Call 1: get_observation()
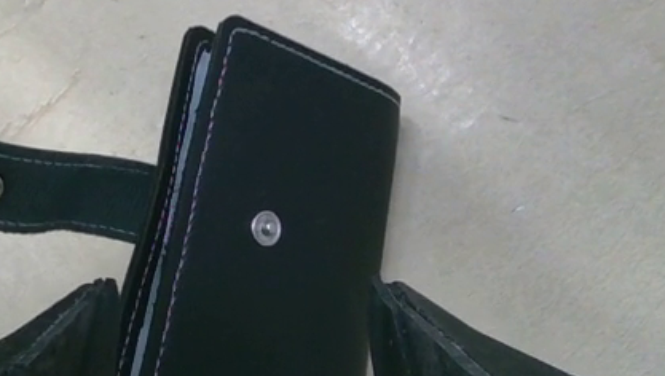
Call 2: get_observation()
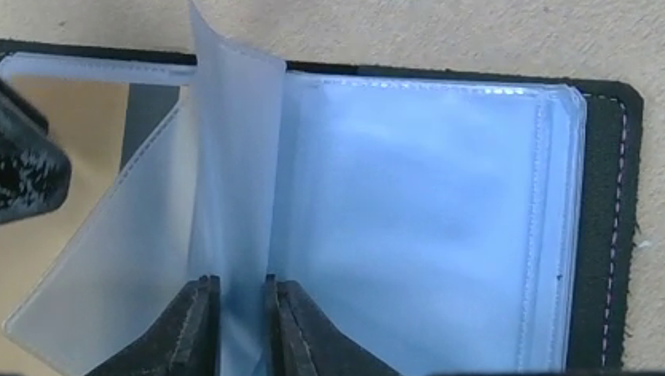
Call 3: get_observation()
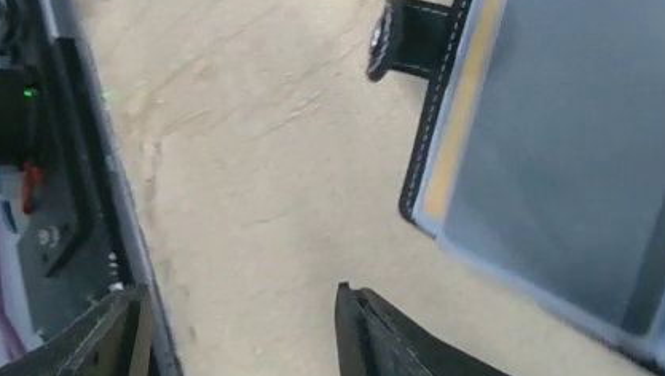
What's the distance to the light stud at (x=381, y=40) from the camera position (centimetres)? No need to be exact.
19 cm
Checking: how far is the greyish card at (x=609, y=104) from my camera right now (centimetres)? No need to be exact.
15 cm
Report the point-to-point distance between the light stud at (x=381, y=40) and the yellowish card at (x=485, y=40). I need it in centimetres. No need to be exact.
3 cm
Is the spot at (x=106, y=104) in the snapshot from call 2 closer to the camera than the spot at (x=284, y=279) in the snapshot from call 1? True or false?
true
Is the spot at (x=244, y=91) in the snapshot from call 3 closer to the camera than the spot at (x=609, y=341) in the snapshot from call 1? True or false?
false
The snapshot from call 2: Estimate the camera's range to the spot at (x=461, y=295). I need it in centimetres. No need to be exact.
14 cm
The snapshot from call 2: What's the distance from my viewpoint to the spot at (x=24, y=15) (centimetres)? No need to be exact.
18 cm
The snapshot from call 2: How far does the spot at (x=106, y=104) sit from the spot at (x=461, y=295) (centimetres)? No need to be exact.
9 cm
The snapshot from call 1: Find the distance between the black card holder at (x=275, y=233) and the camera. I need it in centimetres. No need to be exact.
18 cm
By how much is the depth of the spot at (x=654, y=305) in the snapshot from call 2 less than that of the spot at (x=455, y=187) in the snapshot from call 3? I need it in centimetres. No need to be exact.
4 cm
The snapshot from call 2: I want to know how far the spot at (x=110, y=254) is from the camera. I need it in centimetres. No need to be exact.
16 cm
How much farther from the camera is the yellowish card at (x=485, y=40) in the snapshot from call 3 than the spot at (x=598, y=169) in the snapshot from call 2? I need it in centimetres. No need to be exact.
3 cm
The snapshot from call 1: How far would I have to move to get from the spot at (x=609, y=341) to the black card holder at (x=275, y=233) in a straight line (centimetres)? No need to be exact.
10 cm
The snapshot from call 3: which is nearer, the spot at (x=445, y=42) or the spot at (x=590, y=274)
the spot at (x=590, y=274)
